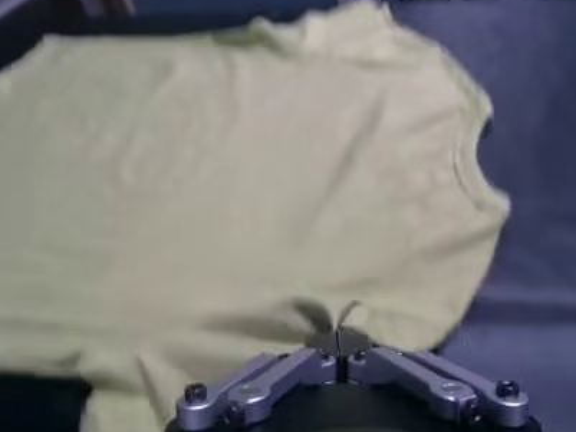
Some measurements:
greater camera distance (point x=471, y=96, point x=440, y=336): point x=471, y=96
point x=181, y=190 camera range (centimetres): 45
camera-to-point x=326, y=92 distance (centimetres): 54
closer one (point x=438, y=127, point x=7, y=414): point x=7, y=414
